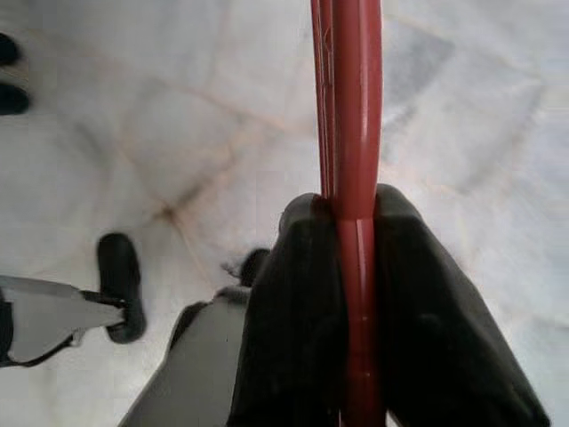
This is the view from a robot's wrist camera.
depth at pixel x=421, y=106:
24.2 inches
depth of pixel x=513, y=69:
24.0 inches
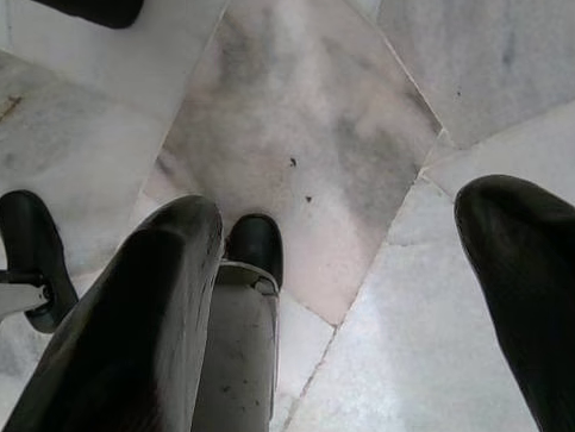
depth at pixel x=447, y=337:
25.2 inches
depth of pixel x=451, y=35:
23.3 inches
